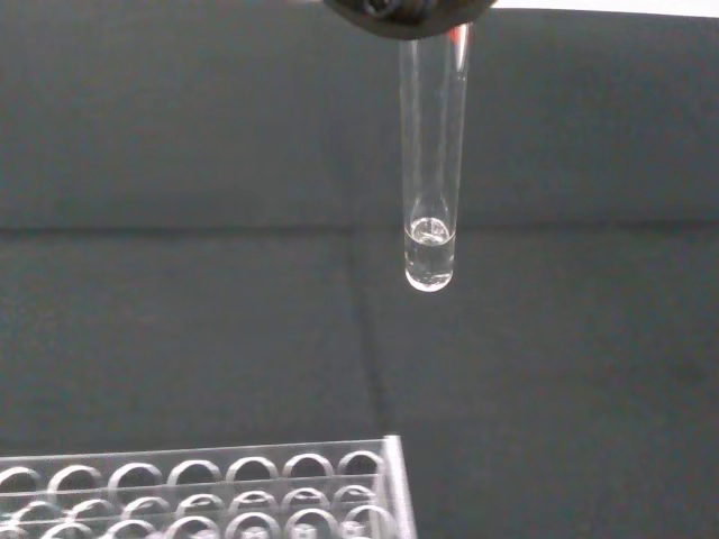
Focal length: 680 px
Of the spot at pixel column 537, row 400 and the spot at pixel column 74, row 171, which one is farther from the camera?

spot at pixel column 74, row 171

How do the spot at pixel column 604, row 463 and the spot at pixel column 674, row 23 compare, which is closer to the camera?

spot at pixel column 604, row 463

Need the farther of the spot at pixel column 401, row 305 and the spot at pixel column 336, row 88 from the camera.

spot at pixel column 336, row 88

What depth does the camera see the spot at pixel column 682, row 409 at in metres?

0.425

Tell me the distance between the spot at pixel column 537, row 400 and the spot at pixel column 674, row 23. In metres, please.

0.560

